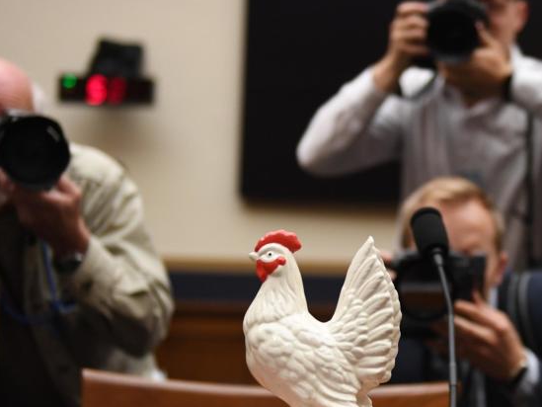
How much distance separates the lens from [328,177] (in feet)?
11.8

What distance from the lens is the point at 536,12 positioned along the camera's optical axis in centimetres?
358

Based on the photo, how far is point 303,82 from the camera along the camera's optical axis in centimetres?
367

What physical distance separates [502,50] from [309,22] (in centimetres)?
166

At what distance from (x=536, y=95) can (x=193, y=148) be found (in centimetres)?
189

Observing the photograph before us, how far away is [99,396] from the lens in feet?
4.13

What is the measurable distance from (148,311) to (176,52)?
220 cm

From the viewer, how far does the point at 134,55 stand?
12.2 feet

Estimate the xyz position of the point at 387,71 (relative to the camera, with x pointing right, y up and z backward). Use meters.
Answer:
(0.22, 0.25, -2.10)

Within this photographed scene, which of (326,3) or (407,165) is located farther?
(326,3)

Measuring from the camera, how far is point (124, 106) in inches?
149

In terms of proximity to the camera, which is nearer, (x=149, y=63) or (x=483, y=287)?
(x=483, y=287)

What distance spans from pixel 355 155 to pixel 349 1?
154cm

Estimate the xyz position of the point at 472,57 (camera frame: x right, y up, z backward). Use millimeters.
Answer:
(372, 269, -2028)

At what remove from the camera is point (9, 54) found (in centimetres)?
381

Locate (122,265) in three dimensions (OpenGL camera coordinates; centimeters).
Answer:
(-24, -10, -175)

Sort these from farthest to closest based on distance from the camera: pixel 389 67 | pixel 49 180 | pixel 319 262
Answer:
pixel 319 262, pixel 389 67, pixel 49 180

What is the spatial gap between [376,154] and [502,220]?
0.50 metres

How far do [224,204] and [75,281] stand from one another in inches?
82.2

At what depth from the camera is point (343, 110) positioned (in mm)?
2175

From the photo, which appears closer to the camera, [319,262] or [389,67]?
[389,67]

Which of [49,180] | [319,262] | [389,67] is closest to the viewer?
[49,180]

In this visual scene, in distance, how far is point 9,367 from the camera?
1739 millimetres
